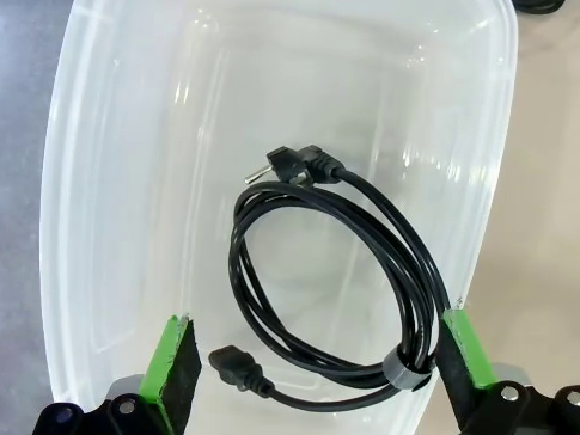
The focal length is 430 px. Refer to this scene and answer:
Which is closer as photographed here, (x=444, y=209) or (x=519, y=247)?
(x=444, y=209)

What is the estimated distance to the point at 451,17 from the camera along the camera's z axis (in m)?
0.19

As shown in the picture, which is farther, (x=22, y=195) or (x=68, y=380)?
(x=22, y=195)

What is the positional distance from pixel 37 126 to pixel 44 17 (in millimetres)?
377

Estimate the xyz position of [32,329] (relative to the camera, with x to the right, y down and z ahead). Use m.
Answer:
(-1.028, 0.443, 1.479)

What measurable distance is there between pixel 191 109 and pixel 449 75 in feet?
0.55

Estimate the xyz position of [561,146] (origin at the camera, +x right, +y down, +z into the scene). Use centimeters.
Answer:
(19.2, -5.0, 26.3)

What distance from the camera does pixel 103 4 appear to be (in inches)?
7.43

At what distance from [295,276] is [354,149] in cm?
9.7

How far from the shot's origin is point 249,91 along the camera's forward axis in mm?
280

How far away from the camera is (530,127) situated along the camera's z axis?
0.867 feet

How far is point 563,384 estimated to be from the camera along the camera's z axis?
0.30 m

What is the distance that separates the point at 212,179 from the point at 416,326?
0.17m

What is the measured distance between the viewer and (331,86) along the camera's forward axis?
273 millimetres

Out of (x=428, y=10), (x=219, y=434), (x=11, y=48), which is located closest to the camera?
(x=428, y=10)

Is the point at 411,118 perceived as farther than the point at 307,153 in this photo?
Yes

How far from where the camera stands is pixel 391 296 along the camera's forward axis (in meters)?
0.30

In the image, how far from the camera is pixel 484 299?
294 millimetres

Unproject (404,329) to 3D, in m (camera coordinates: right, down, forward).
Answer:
(0.051, 0.051, 0.187)

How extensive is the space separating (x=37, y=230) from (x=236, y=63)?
1.40m

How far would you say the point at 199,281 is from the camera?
0.31 m

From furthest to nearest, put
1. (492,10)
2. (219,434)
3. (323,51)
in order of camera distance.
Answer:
(219,434), (323,51), (492,10)

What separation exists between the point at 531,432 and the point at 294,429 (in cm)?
29.4
